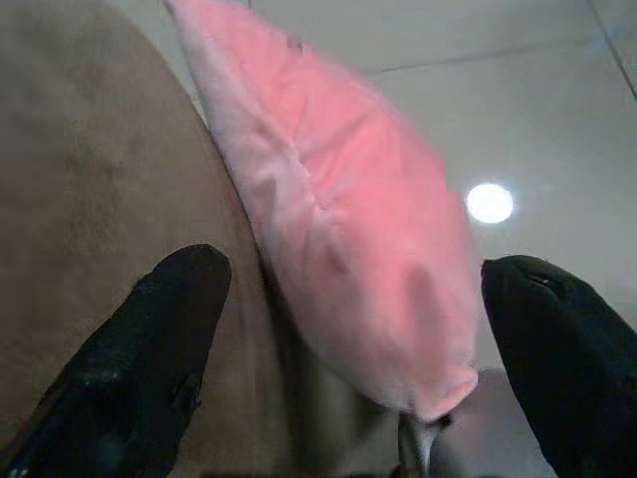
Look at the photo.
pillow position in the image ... (347, 218)
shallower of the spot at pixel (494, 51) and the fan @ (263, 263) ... not in view
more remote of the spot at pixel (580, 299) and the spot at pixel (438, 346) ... the spot at pixel (438, 346)
